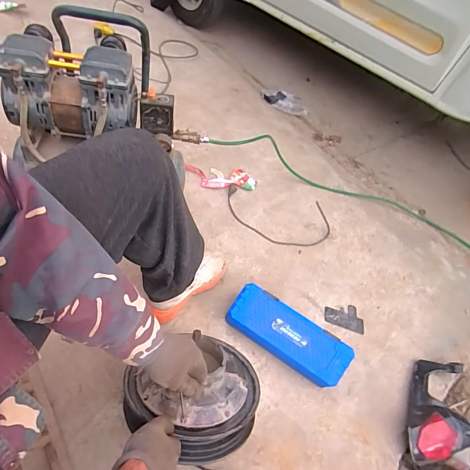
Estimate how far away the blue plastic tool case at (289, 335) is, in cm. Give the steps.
Endpoints: (233, 301), (344, 374)
Real size ≈ 34.4 cm
Size in the image = √((344 - 233)² + (374 - 301)²) = 133 px
Focal length ≈ 330 px
Depth = focal length × real size / size in the image = 330 × 34.4 / 133 = 85.4 cm
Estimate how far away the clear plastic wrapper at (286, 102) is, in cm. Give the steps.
Endpoints: (261, 93), (307, 112)
Real size ≈ 24.0 cm
Size in the image = √((307 - 261)² + (112 - 93)²) = 50 px
Depth = focal length × real size / size in the image = 330 × 24.0 / 50 = 158.4 cm
